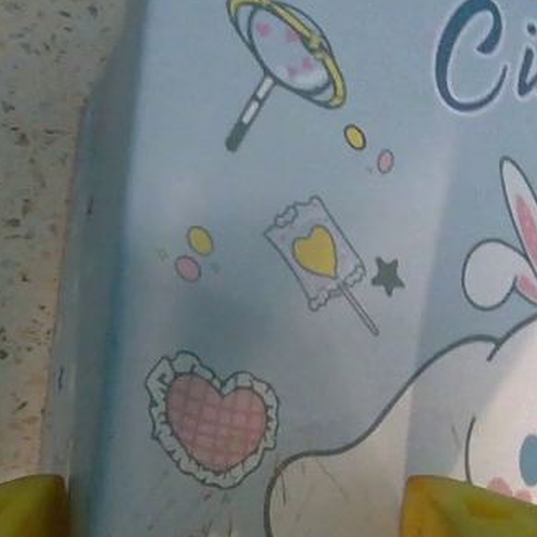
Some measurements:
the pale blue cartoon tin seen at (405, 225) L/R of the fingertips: Right.
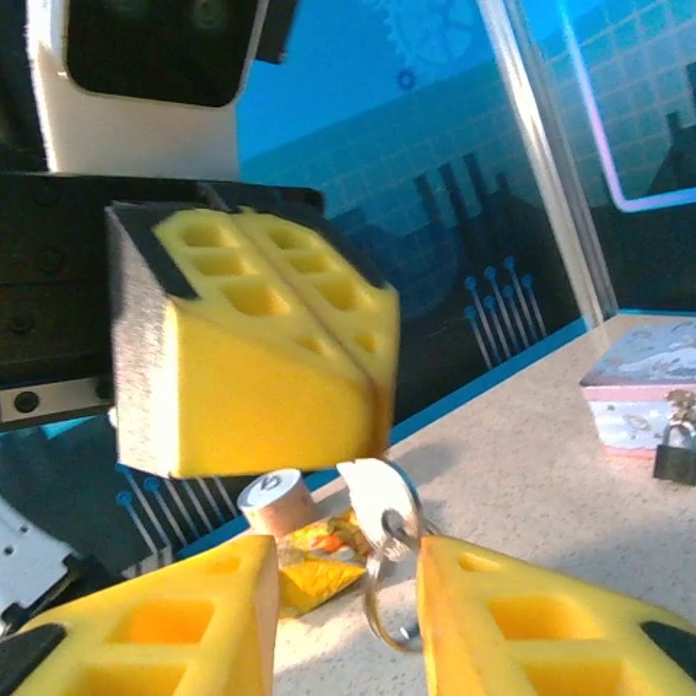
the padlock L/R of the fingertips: Right.
